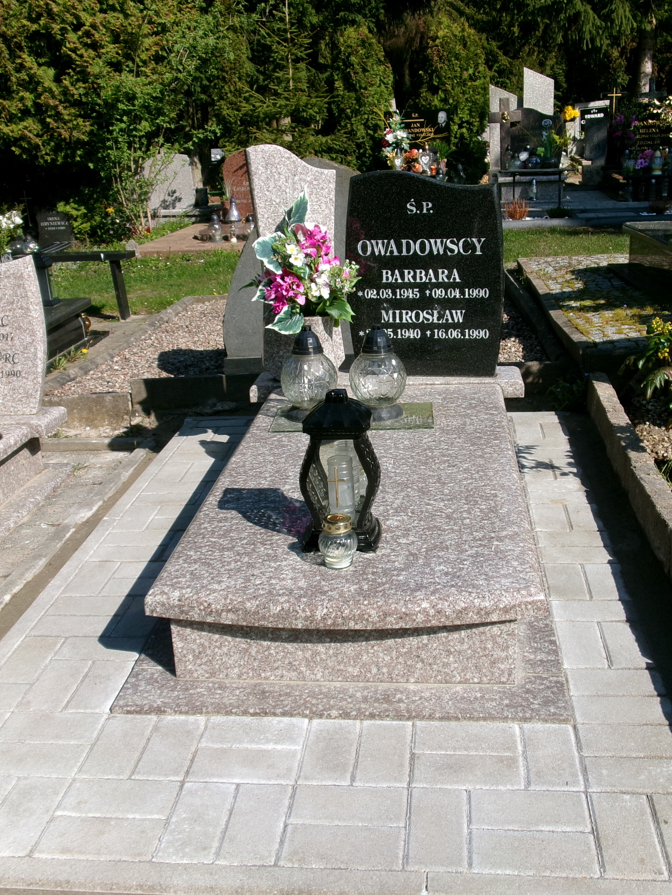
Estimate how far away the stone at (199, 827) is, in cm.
168.4
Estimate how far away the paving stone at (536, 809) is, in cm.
163.5
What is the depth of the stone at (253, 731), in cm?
191.7
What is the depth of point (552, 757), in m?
1.74
